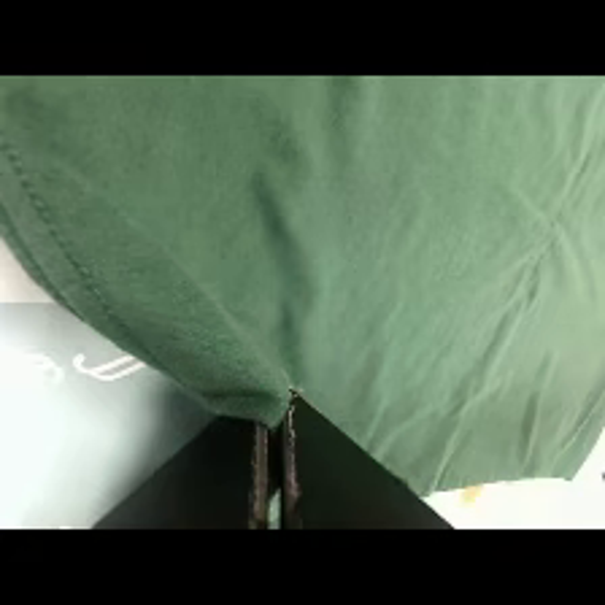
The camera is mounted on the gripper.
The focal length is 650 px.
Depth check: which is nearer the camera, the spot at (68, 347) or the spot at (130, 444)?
Looks like the spot at (68, 347).
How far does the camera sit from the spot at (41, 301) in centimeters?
About 16 cm.
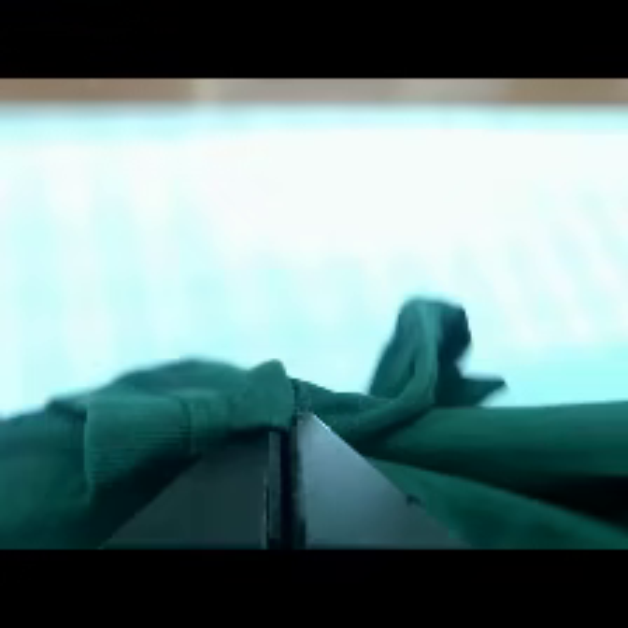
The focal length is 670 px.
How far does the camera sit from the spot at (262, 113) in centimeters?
About 77 cm.
